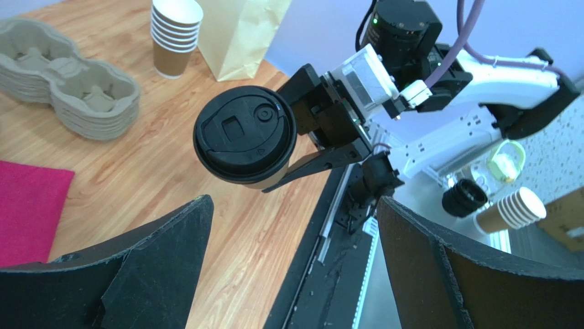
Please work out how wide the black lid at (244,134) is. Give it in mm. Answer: about 86 mm
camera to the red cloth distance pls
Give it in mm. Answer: about 423 mm
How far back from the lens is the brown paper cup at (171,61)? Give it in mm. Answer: about 607 mm
